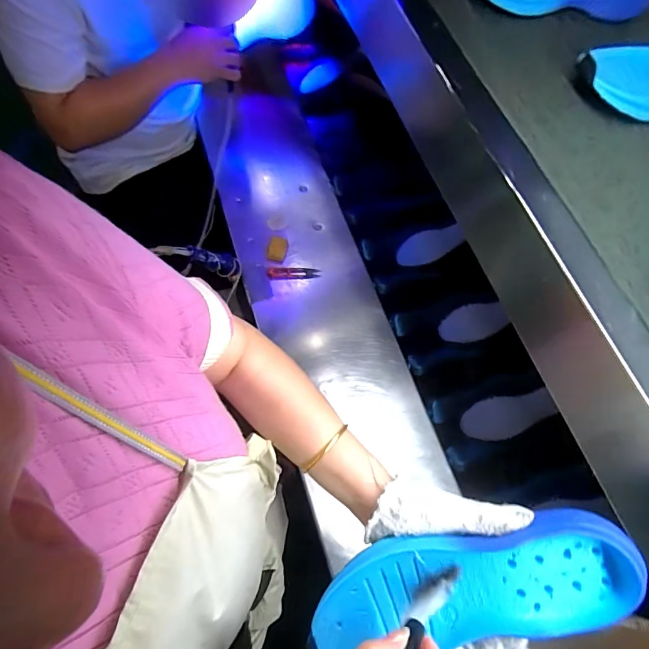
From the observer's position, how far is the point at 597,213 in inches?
15.56

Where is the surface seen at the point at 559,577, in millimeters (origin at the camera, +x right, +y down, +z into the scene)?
(178, 192, 295)

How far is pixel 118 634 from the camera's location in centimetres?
20.7

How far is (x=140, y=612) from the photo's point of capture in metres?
0.216

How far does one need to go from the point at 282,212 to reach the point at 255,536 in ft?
2.415

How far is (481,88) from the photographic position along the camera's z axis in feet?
1.504

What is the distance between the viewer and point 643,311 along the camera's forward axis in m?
0.340

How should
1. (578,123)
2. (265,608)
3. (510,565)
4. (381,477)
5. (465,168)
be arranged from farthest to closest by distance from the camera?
(465,168) > (578,123) > (265,608) > (381,477) > (510,565)

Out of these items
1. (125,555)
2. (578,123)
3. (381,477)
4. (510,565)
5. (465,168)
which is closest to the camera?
(125,555)

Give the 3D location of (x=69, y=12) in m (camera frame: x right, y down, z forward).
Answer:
(-0.437, -0.532, 0.805)

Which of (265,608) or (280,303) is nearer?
(265,608)

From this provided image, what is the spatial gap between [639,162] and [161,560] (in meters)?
0.558

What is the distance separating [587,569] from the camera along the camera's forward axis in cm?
29.0

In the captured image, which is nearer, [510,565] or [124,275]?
[124,275]

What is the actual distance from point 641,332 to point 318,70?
1138 mm

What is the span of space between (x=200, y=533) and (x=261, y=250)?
2.213 ft

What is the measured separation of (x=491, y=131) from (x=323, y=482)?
1.224 feet

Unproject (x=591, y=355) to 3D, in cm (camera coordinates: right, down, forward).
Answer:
(53.9, 6.5, 81.9)

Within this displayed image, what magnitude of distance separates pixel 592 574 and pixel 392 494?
15.8 centimetres

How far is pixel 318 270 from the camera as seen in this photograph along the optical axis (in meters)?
0.860

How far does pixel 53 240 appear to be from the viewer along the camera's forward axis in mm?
212

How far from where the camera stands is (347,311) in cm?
83.4

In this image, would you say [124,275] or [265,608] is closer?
[124,275]
